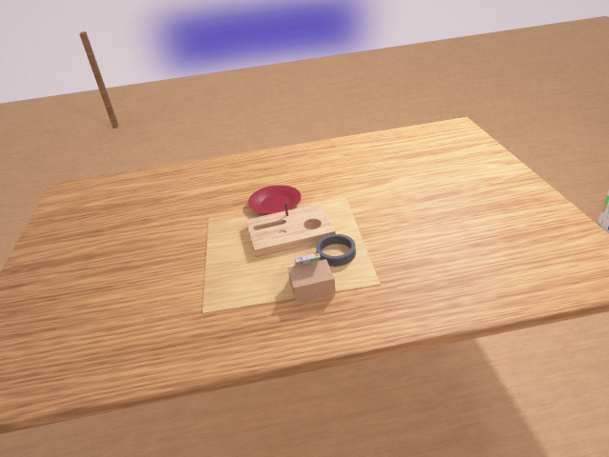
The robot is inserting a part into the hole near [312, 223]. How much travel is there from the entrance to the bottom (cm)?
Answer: 2.1
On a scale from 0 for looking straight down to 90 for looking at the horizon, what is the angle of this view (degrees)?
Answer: 54
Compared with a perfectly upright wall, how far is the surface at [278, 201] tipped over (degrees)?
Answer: 90
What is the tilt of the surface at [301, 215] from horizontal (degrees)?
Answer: 0
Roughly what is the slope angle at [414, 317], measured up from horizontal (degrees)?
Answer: 0
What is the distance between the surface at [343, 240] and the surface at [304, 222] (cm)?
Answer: 12.4
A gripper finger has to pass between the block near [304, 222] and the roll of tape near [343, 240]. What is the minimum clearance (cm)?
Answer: 0.9
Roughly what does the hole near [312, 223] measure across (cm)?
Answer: 4.7
